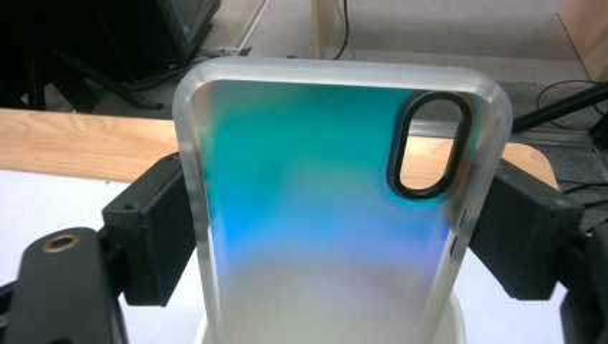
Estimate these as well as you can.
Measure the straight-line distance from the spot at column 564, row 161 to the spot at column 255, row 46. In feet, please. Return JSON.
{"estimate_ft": 4.8}
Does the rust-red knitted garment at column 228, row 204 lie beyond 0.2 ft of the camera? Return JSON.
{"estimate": null}
